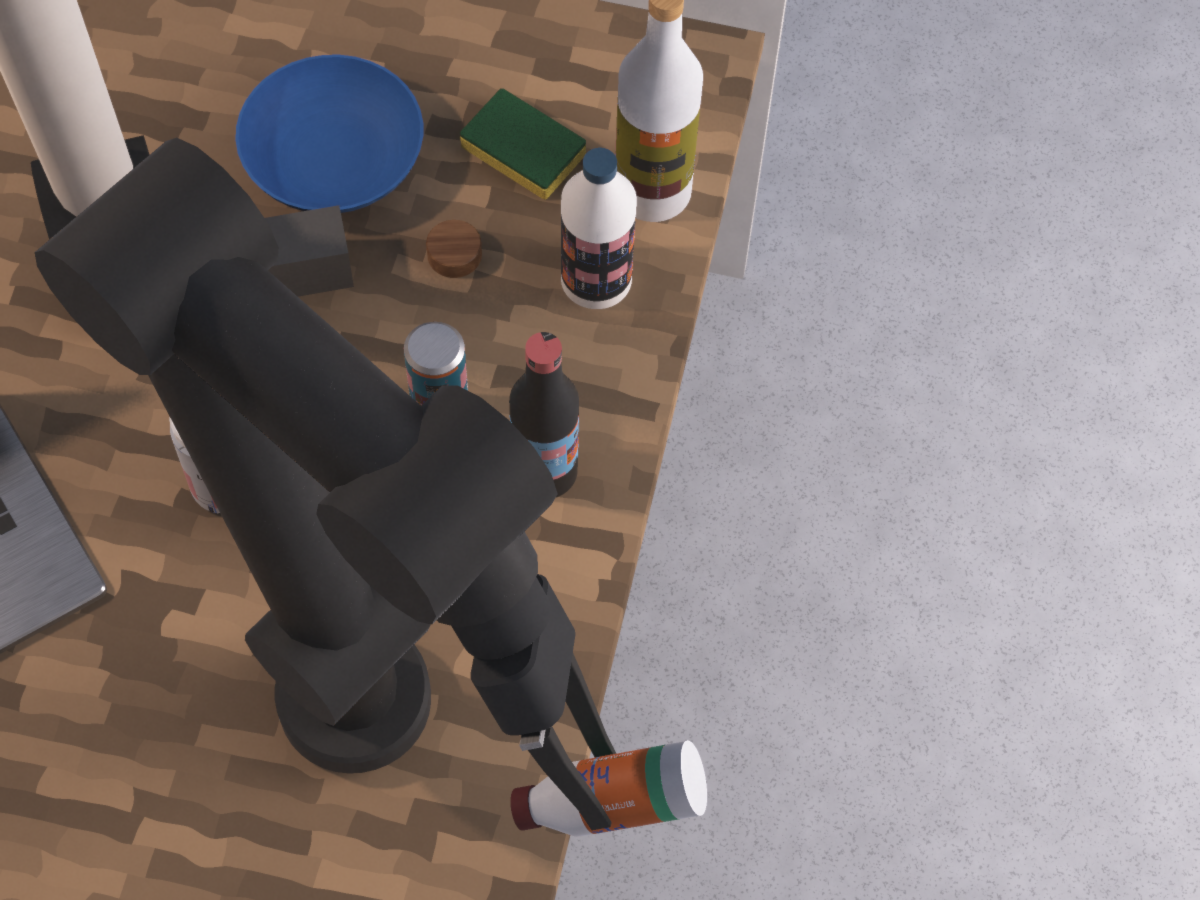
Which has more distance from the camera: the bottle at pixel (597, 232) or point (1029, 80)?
Point (1029, 80)
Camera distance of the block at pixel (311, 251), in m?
2.02m
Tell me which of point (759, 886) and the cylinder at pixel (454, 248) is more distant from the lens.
Point (759, 886)
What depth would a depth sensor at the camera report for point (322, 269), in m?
2.04m
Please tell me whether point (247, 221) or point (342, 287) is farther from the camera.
Point (342, 287)
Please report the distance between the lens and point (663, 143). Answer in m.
2.00m
